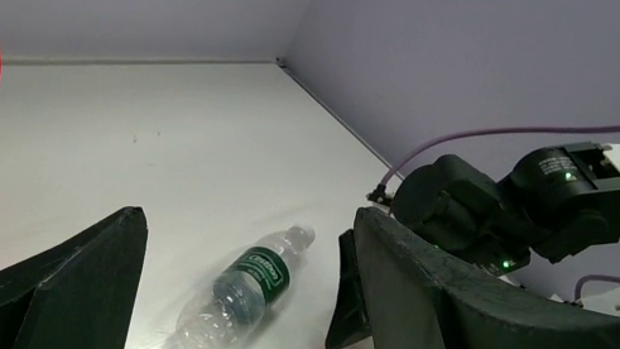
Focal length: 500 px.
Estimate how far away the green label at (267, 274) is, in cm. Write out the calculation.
True span ≈ 5.8 cm
Edges: (244, 254), (284, 289)
Span in the image = sqrt((284 - 244)^2 + (289 - 254)^2) = 53 px
Depth = focal length * true span / span in the image = 500 * 5.8 / 53 = 54.7 cm
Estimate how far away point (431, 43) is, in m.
0.913
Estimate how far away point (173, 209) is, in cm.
61.9
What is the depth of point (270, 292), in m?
0.505
